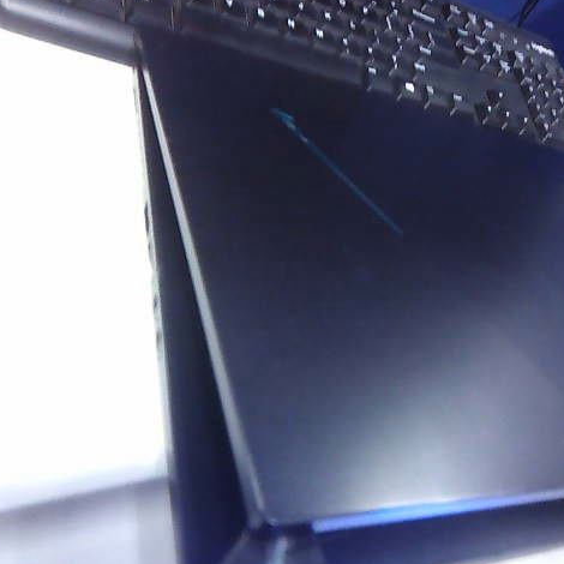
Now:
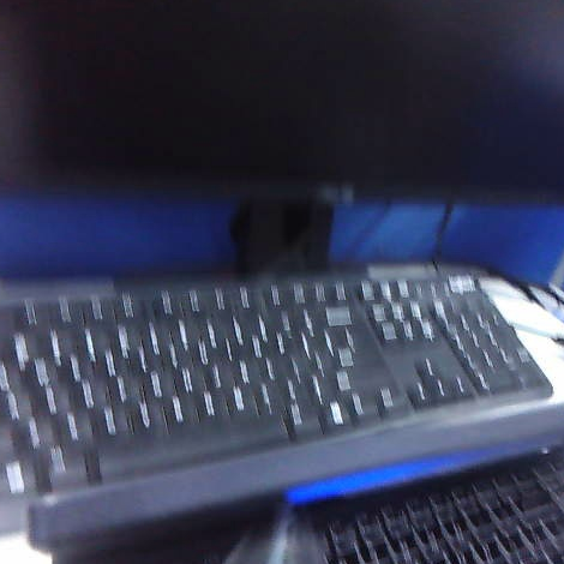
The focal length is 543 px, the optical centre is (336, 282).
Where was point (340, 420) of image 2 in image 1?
[412, 98]
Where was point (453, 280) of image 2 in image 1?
[534, 43]
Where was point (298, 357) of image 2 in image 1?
[380, 29]
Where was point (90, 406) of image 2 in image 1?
out of view
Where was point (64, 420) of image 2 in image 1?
out of view
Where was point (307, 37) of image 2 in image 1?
out of view
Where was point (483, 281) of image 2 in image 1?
hidden
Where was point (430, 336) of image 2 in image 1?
[506, 74]
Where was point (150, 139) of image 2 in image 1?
out of view
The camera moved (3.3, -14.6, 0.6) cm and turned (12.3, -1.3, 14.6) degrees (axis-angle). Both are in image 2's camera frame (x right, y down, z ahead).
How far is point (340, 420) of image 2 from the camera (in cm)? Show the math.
Same point in image 1: (412, 98)
Lens distortion: small
Corrected for the turn = (412, 98) rotated by (-12.3, 1.3, -14.6) degrees = (388, 206)
Parallax in y = 206 - 420 = -214 px
Pixels from centre = 206 - 282 = -76 px
Depth = (focal length * move down - pixels from centre * move ahead) / parallax = (543 * (-14.6) - (-76) * 0.6) / (-214) = (-7927.8 - (-45.6)) / (-214) = -7882.2 / (-214) = 36.8 cm
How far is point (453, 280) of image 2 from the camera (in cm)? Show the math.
Same point in image 1: (534, 43)
Lens distortion: small
Corrected for the turn = (534, 43) rotated by (-12.3, 1.3, -14.6) degrees = (484, 130)
Parallax in y = 130 - 280 = -150 px
Pixels from centre = 130 - 282 = -152 px
Depth = (focal length * move down - pixels from centre * move ahead) / parallax = (543 * (-14.6) - (-152) * 0.6) / (-150) = (-7927.8 - (-91.2)) / (-150) = -7836.6 / (-150) = 52.2 cm
